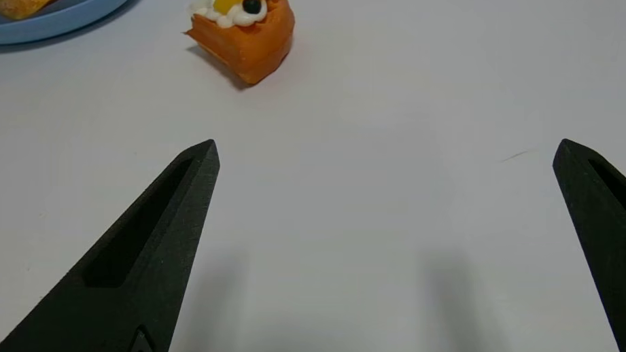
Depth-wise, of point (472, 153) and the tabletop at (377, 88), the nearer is point (472, 153).
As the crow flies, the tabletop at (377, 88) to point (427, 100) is 3.8 cm.
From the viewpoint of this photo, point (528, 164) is 24.9 cm away.
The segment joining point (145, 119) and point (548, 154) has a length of 26.6 cm.
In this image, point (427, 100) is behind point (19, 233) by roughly 4.7 cm.
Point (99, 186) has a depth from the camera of 27.2 cm.
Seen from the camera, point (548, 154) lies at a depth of 25.3 cm.
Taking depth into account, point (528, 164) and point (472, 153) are 3.2 cm apart.
